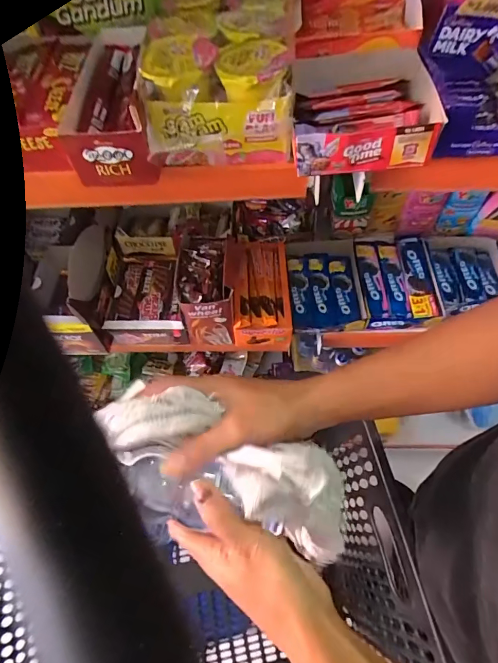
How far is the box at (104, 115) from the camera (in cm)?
43.3
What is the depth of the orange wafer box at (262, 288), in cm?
78.0
